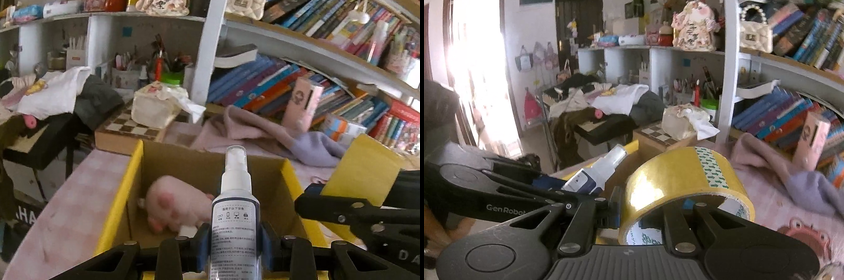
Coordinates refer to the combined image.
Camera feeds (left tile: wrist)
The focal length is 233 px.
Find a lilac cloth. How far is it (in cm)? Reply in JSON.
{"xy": [286, 140], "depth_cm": 59.0}
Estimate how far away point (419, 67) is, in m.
0.521
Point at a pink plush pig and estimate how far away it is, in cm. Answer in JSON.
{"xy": [174, 206], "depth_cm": 30.6}
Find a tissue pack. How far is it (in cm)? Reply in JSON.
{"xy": [157, 106], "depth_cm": 46.3}
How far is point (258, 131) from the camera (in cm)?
59.7
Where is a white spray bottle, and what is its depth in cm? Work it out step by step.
Position in the image: (236, 221)
Edge pixels: (211, 217), (259, 219)
Apparent size = √((259 - 211)² + (219 - 217)²) = 48 px
Real size ≈ 2.8 cm
Distance = focal length × real size / apparent size = 233 × 2.8 / 48 = 13.6 cm
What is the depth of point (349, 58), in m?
0.595
